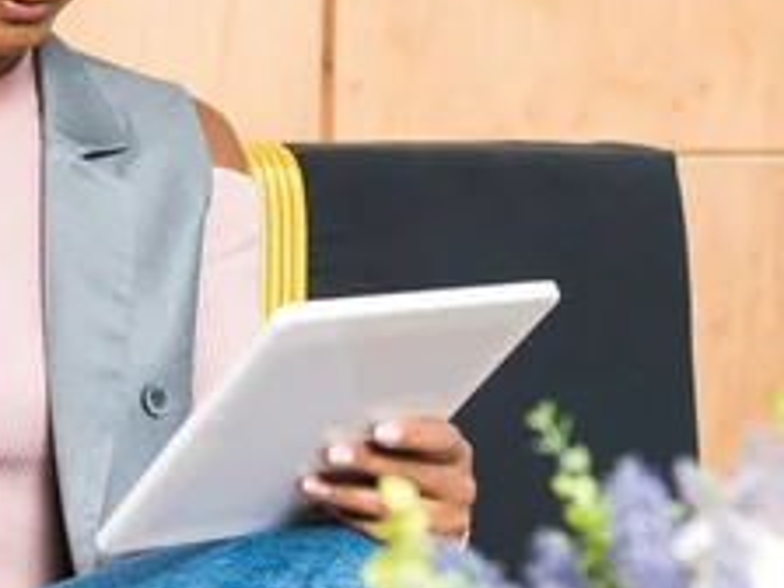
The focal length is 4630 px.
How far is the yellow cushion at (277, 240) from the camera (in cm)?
309.3
